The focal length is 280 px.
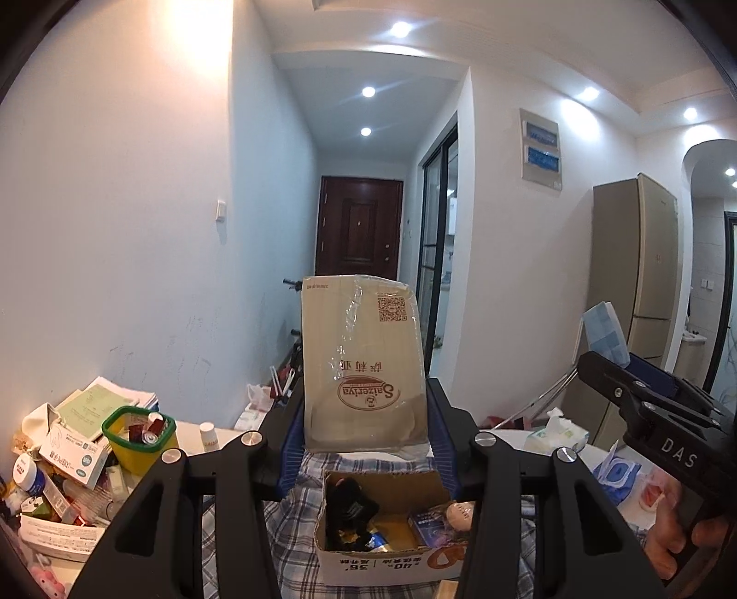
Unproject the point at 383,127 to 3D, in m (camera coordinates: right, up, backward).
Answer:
(0.163, 1.924, -2.518)

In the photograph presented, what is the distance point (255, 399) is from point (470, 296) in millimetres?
1402

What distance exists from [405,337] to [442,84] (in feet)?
7.259

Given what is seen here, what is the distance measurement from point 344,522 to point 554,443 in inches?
15.83

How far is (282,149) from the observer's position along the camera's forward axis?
6.163 ft

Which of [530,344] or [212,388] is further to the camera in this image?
[530,344]

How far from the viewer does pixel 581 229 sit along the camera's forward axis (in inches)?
55.67

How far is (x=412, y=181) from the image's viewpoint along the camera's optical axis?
132.89 inches

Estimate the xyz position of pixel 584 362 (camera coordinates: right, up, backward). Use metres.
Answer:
(0.128, -0.030, -0.130)

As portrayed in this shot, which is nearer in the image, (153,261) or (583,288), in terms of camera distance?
(153,261)

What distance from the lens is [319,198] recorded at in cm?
387.1

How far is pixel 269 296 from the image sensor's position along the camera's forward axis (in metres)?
2.044

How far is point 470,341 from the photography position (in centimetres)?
154.4

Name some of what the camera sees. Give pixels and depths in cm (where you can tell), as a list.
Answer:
- plaid cloth [286,521]: 30.9 cm
- tissue pack [558,433]: 42.7 cm
- green-rimmed tub [138,438]
- fridge [645,300]
- tan paper packet [364,364]: 10.6 cm
- open cardboard box [383,565]

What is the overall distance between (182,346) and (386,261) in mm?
3451

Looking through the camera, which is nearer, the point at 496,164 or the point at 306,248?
the point at 496,164

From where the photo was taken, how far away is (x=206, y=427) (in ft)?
1.393

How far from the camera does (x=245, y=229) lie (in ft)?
4.803
